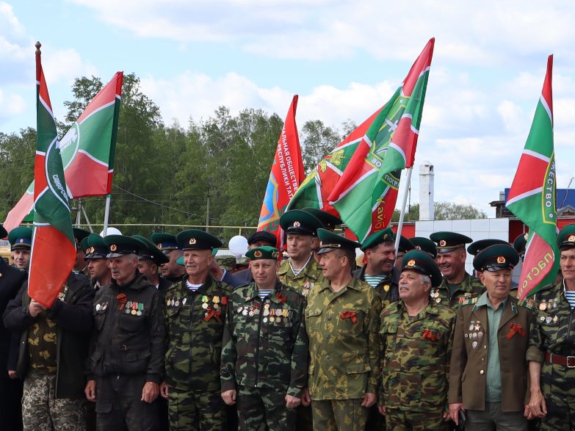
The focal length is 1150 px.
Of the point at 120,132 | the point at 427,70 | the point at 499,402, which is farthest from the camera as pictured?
the point at 120,132

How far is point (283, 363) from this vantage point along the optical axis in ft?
24.4

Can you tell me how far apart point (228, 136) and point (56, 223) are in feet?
205

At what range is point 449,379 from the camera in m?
7.14

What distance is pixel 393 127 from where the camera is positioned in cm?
925

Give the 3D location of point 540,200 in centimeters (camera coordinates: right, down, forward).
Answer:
(161, -10, 738)

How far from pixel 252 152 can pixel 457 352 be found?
169ft

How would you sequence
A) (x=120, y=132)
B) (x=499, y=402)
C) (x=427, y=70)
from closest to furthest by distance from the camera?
(x=499, y=402) < (x=427, y=70) < (x=120, y=132)

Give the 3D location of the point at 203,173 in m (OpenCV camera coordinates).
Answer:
(-4.76, -2.35, 64.62)

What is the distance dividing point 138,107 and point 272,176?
43.3m

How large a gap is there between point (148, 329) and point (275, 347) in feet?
3.11

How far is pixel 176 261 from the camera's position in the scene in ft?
29.4

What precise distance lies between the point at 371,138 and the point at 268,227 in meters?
2.19

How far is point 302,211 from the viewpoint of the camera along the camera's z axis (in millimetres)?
7737

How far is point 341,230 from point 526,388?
1891mm

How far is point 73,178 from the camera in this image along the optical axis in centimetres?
874

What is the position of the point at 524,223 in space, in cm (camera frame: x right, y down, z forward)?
(151, 5, 738)

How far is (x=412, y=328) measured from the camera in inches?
283

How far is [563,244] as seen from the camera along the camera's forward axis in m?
7.02

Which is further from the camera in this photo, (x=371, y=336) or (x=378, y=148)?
(x=378, y=148)

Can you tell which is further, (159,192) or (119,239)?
(159,192)

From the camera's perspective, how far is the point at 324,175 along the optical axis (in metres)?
10.2

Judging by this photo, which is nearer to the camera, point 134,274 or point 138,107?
point 134,274
